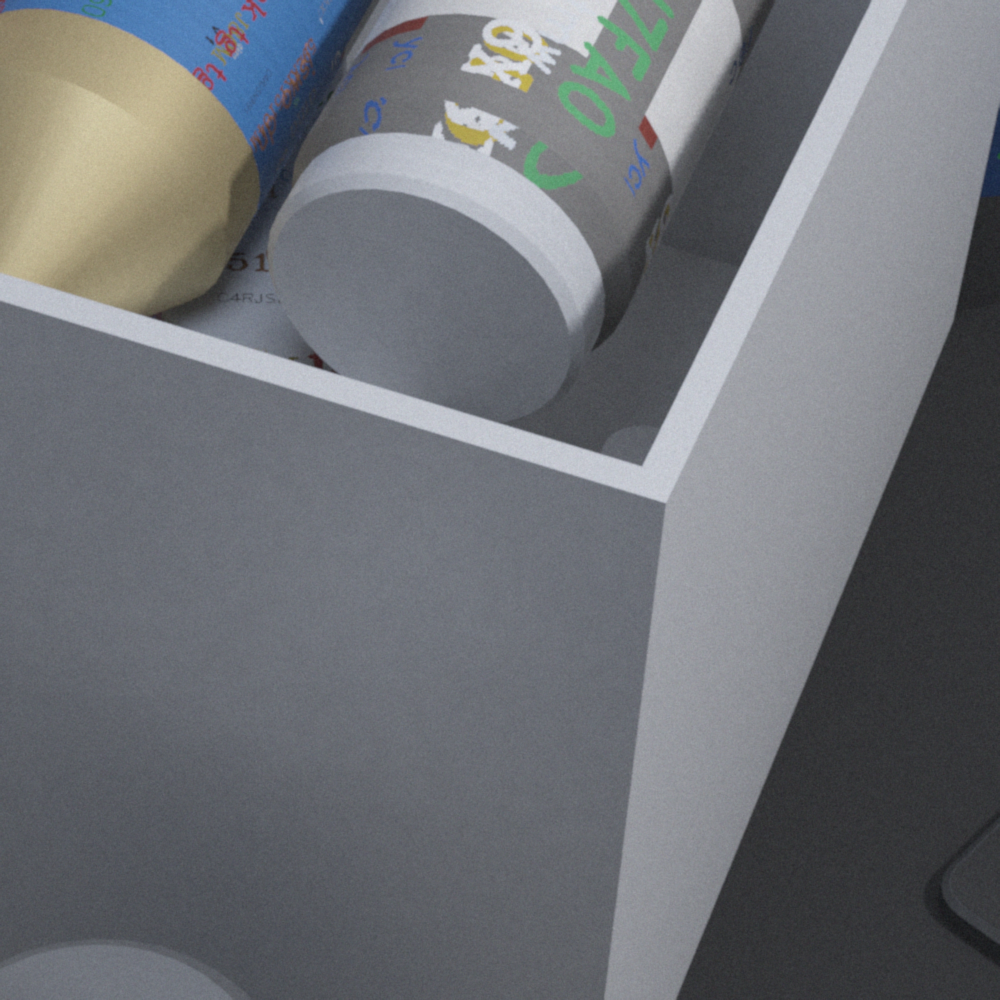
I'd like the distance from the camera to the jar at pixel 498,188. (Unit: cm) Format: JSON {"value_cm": 52.6}
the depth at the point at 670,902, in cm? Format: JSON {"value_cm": 58.7}
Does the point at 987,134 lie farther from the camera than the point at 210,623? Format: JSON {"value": true}
